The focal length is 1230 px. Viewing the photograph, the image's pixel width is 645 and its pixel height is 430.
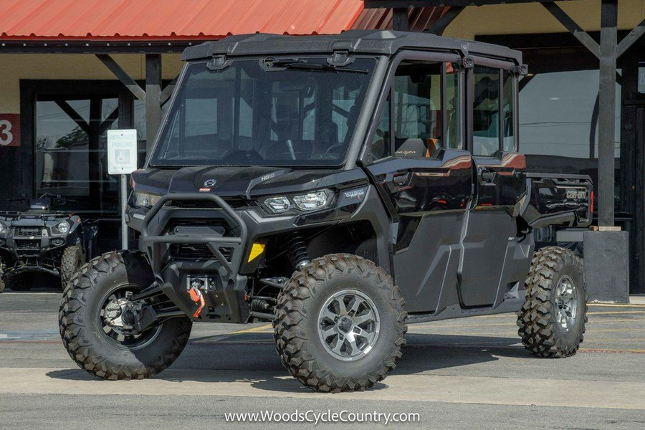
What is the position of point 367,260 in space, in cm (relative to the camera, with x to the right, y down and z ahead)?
(30, 30, 822)

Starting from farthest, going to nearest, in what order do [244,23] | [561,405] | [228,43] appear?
[244,23], [228,43], [561,405]

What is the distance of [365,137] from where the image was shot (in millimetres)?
8430

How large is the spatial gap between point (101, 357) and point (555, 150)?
41.7 feet

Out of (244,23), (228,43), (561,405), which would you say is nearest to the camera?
(561,405)

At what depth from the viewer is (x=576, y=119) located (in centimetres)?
2003

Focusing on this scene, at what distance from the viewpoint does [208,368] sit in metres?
9.76

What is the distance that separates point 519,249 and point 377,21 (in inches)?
376

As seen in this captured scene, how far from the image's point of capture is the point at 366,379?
8086 millimetres

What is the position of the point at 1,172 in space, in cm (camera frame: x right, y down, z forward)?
(-597, -79, 2294)

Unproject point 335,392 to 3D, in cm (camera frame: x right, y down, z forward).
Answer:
(8, 115, 802)

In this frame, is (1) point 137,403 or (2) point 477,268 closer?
(1) point 137,403

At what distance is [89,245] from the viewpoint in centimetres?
2053

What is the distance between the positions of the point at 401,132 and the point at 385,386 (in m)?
1.79

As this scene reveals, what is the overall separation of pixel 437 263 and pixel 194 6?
12.3 meters

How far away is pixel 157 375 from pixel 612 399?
333cm

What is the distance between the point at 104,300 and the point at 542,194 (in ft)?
12.5

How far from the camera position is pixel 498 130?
9828mm

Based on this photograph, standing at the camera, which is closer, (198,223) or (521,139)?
(198,223)

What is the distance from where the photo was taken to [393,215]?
28.3ft

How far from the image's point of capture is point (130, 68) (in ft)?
74.2

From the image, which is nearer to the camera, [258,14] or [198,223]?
[198,223]

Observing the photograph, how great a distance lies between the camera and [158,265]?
8398mm
